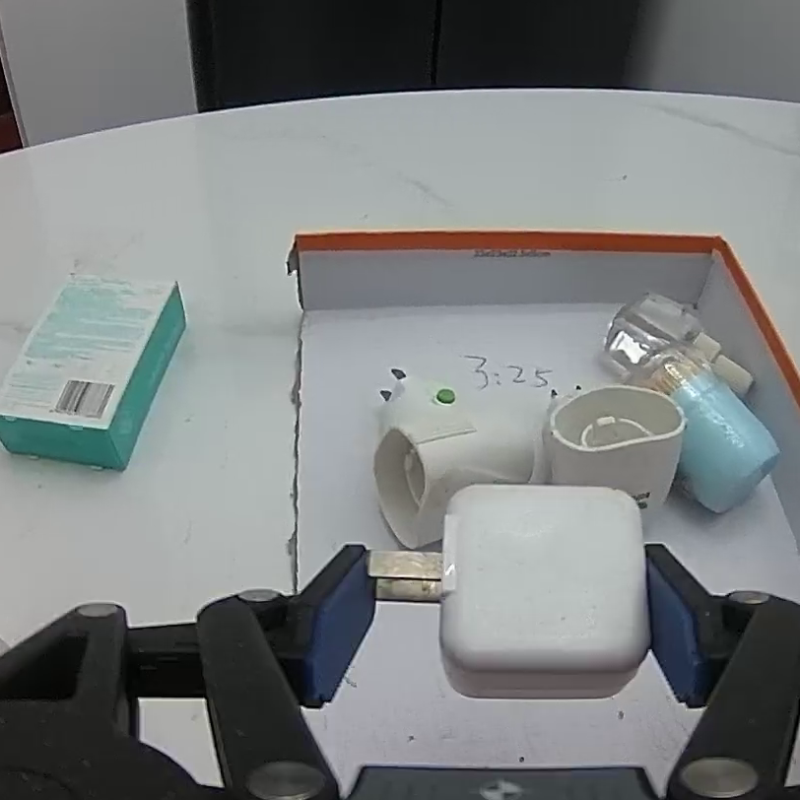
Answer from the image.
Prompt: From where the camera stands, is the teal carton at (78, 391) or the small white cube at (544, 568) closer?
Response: small white cube

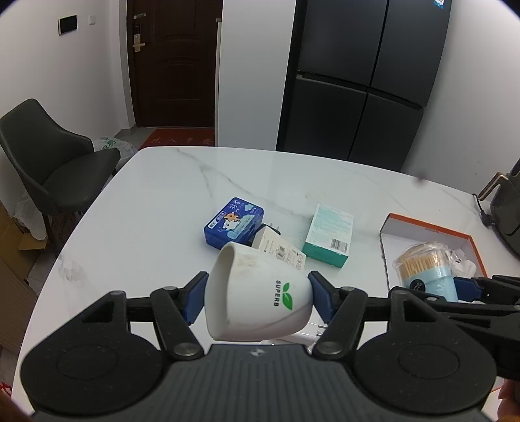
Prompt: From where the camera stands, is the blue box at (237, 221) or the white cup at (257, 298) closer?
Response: white cup

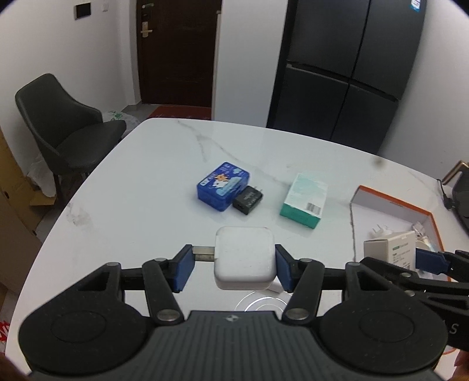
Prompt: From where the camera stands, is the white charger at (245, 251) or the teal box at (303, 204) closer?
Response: white charger

